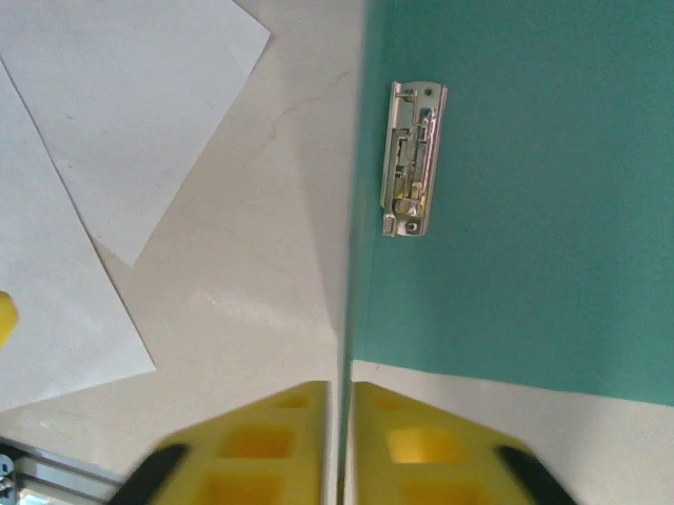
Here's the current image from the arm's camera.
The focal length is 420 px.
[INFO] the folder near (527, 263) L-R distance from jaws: right by 126 mm
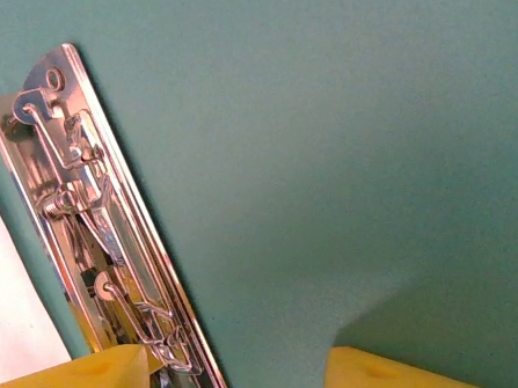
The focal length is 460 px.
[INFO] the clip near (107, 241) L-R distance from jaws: left by 33 mm
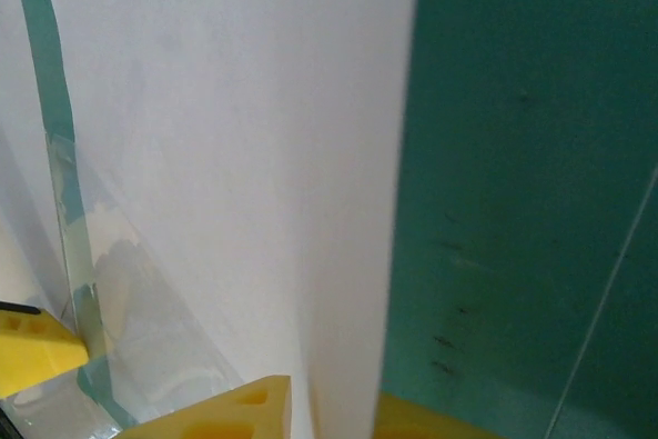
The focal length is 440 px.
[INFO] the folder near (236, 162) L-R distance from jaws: left by 21 mm
